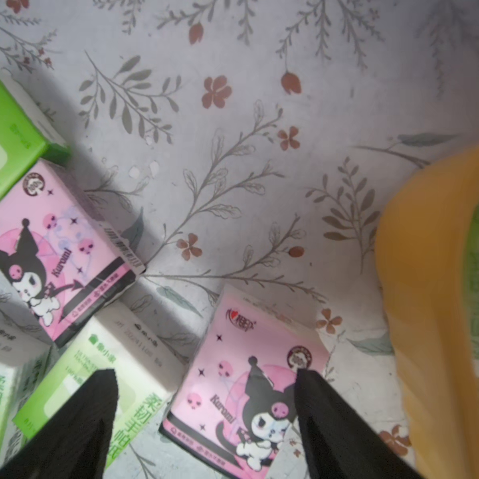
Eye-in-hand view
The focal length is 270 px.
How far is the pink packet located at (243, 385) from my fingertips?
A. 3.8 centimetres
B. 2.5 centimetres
A
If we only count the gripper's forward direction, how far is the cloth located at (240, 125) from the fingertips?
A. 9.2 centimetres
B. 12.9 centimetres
A
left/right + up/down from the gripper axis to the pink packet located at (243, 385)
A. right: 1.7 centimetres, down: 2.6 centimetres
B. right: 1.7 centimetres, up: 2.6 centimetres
A
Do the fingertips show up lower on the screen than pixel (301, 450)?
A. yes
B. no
B
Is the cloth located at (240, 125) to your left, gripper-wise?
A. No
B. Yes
A
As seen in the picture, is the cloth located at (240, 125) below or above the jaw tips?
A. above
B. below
A
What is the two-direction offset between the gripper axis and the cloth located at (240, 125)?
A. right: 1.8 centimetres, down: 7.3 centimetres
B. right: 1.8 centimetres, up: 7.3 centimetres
B
